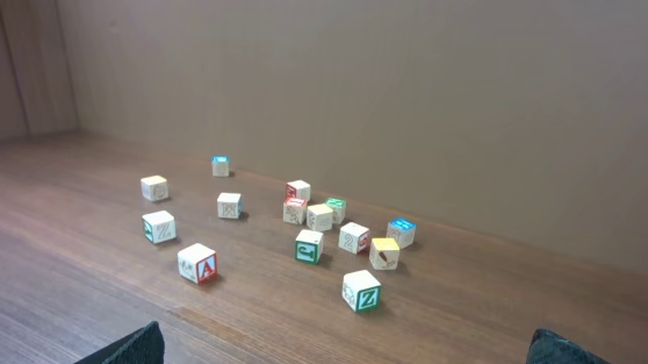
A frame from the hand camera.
[request] how much to nudge the hand left or right for the letter-A cube at pixel (195, 257)
[reply] Left by 0.168 m
[request] how far ahead of the gripper tips is the letter-A cube at pixel (195, 257) along its axis
[reply] 0.282 m
